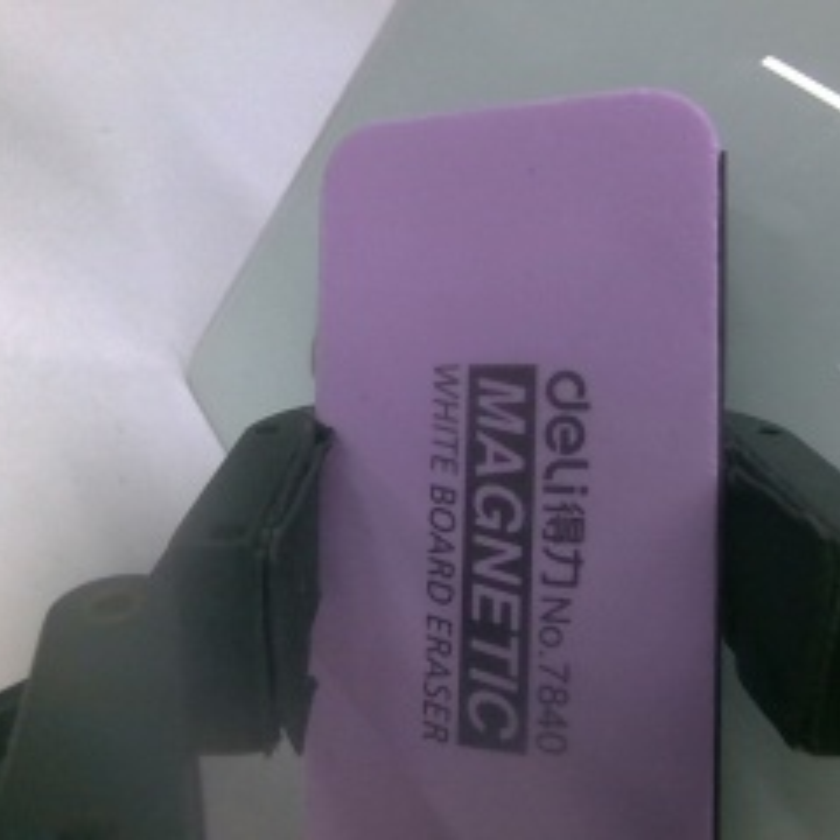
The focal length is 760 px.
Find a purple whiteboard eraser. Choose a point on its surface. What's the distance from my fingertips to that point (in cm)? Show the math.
Where the fingertips would meet: at (499, 463), depth ≈ 11.2 cm
Purple whiteboard eraser: at (516, 635), depth ≈ 7.7 cm
Forward = object depth − fingertip depth = 7.7 − 11.2 = -3.5 cm
Right of the fingertips ≈ -0.1 cm
Down from the fingertips ≈ 1.5 cm
Straight-line distance = √(forward² + right² + down²) = √((-3.5)² + (-0.1)² + 1.5²) = 3.8 cm
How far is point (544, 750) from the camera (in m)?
0.07
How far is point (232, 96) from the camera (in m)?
0.30
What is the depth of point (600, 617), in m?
0.07
